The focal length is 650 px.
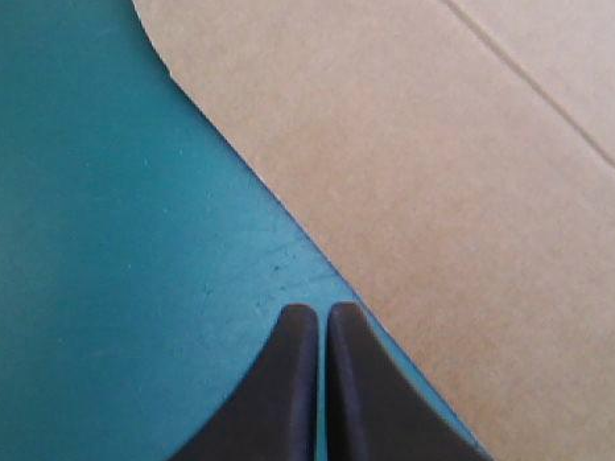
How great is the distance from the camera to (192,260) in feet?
0.826

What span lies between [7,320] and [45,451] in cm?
5.0

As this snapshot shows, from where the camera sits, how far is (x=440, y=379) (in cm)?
23.6

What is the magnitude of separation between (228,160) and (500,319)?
0.387ft

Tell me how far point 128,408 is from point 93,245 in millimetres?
63

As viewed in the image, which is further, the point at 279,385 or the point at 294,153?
the point at 294,153

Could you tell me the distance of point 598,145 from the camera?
0.791 feet

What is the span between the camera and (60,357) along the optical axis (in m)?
0.249

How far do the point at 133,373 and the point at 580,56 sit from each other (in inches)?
8.11

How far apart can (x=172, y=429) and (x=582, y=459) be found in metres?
0.142

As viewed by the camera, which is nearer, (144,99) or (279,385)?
(279,385)

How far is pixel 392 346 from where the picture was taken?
24.0 centimetres

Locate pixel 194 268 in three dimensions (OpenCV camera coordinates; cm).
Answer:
(-4.3, 1.4, 25.1)

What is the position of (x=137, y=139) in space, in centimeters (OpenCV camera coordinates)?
(-6.8, -3.7, 26.1)

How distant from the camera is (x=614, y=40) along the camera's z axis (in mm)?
246

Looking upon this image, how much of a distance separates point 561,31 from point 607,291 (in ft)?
0.327

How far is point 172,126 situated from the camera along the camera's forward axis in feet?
0.857

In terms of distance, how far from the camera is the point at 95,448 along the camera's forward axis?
24.3cm

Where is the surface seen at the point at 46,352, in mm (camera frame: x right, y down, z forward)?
(-97, 45, 250)

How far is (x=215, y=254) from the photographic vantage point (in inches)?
9.89
